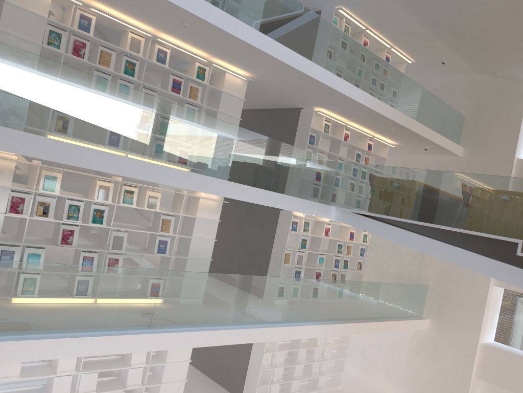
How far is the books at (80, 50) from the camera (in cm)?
573.3
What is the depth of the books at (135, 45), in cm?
622.1
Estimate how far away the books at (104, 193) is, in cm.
618.1
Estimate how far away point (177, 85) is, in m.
6.712
